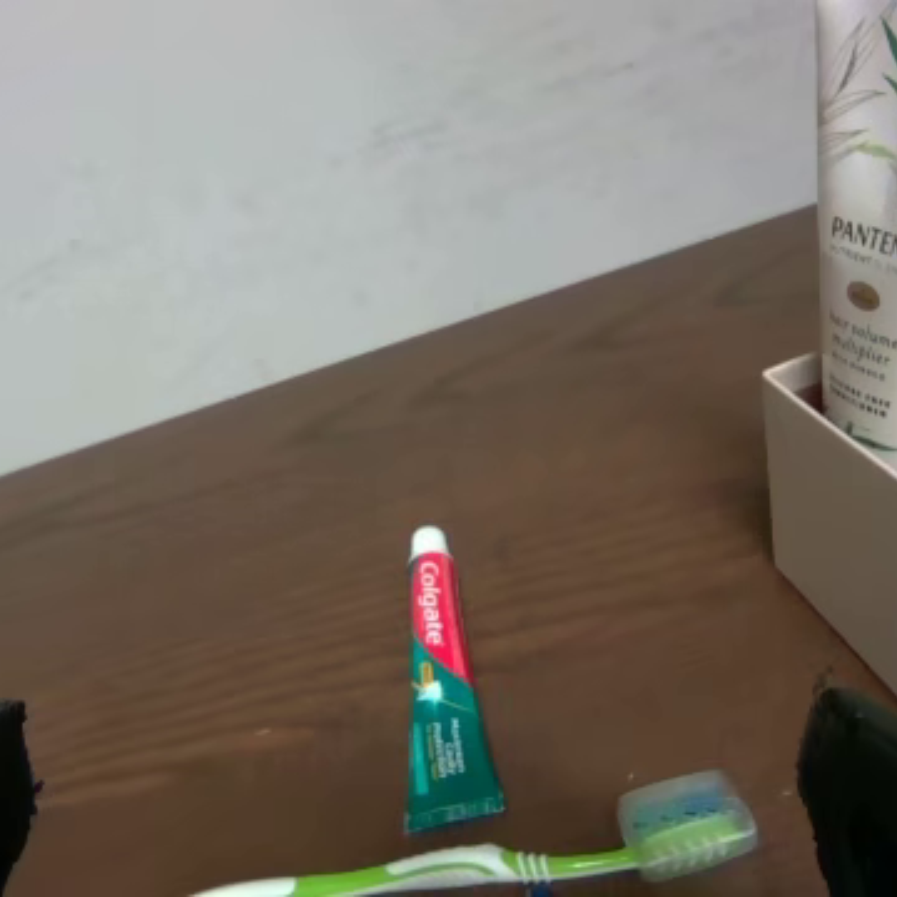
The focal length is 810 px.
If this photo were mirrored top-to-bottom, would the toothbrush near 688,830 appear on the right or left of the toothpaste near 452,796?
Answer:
right
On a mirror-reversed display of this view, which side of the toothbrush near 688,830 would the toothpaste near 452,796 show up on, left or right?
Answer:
right
